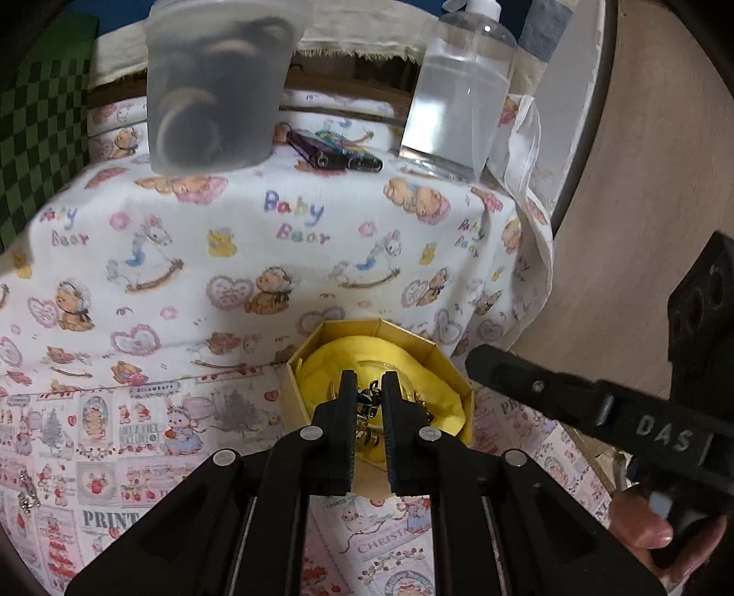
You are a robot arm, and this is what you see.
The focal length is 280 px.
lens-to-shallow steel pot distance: Not visible.
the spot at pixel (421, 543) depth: 12.0 cm.
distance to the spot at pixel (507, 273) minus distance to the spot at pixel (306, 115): 7.5 cm.
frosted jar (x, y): (216, 87)
